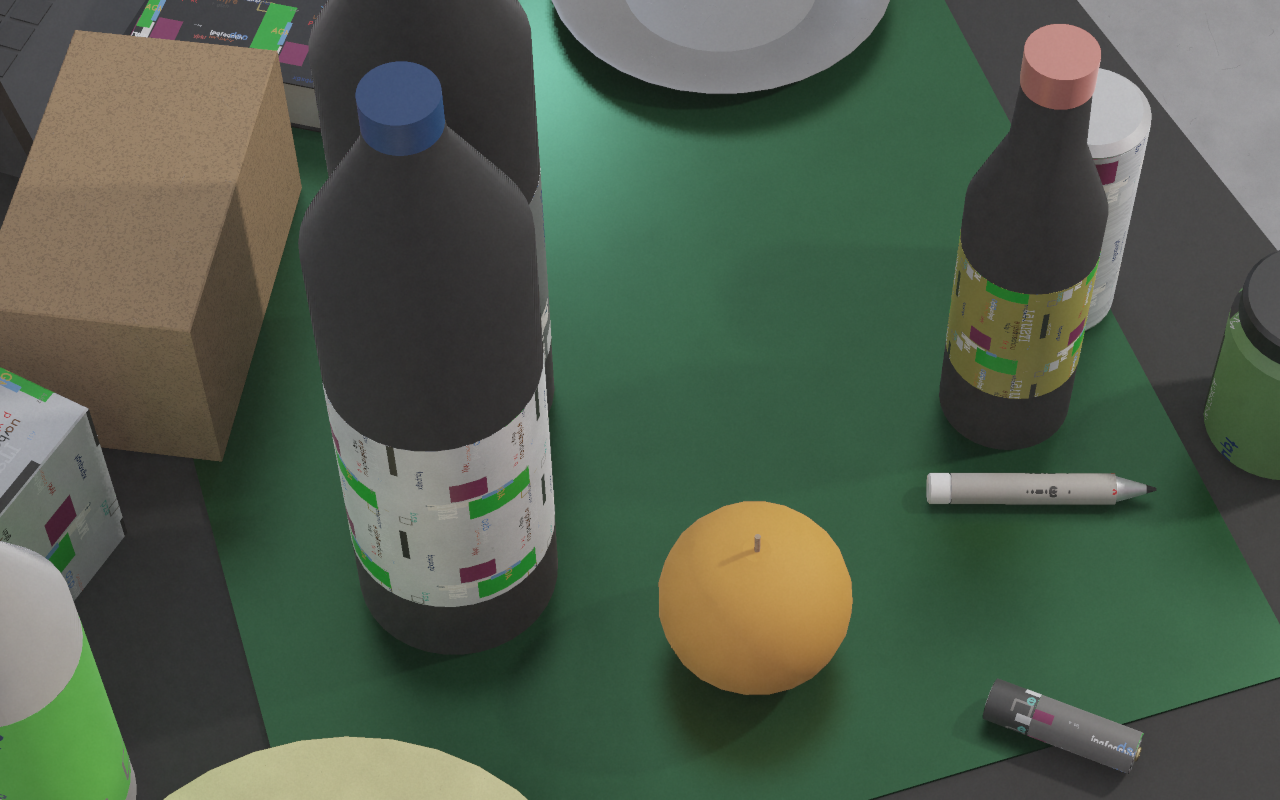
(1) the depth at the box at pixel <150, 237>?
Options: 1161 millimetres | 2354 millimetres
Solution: 1161 millimetres
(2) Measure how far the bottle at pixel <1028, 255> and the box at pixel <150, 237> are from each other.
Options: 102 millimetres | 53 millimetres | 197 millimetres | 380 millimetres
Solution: 380 millimetres
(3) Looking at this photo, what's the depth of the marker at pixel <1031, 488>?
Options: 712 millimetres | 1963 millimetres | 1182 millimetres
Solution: 1182 millimetres
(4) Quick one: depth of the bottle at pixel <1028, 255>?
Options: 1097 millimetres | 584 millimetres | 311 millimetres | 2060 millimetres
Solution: 1097 millimetres
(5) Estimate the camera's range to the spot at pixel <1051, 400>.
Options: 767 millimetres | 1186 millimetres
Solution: 1186 millimetres
